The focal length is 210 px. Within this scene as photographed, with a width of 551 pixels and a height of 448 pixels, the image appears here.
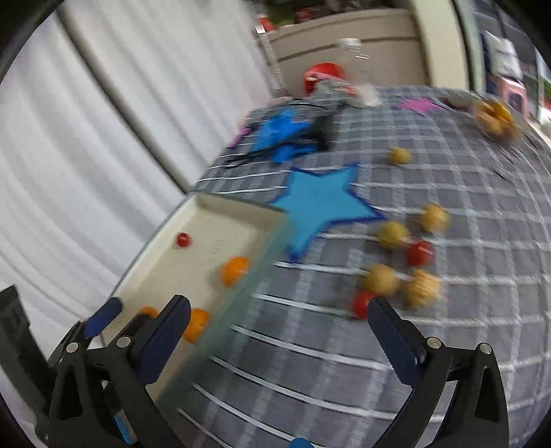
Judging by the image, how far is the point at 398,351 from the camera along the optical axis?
2.67 inches

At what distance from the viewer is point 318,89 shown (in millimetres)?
959

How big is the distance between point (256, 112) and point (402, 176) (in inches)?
20.94

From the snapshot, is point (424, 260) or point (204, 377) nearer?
point (424, 260)

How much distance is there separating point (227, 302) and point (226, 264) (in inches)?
1.54

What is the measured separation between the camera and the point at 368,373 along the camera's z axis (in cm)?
12.4

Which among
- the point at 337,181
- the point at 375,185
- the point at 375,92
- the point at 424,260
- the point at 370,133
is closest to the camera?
the point at 424,260

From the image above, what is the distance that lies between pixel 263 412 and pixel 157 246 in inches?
11.31

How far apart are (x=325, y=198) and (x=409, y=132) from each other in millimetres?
198

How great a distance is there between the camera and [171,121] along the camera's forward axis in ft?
2.102

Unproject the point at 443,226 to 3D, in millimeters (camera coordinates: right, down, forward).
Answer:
(163, -9, 163)

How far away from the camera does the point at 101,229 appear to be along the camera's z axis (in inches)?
19.17

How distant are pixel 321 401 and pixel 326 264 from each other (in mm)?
125

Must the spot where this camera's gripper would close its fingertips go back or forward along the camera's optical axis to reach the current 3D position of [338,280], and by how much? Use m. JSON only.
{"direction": "forward", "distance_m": 0.054}

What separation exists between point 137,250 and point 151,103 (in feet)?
1.718

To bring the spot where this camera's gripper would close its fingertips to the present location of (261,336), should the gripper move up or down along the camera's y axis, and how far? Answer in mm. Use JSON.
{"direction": "down", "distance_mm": 55}

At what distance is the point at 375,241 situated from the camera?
189 millimetres

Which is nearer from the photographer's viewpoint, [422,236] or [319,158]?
[422,236]

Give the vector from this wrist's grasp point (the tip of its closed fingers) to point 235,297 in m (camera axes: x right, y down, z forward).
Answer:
(-0.040, 0.020, 0.057)

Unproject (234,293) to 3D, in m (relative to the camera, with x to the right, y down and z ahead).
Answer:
(-0.039, 0.052, 0.184)

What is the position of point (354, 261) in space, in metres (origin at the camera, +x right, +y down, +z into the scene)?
(0.071, 0.023, 0.187)

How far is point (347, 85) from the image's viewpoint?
35.4cm

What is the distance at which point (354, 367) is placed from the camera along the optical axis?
0.432 feet

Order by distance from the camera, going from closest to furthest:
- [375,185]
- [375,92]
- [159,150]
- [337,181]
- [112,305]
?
[112,305], [375,185], [337,181], [375,92], [159,150]

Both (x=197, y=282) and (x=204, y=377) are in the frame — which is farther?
(x=197, y=282)

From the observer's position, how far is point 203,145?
79.1cm

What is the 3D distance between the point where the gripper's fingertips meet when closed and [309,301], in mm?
63
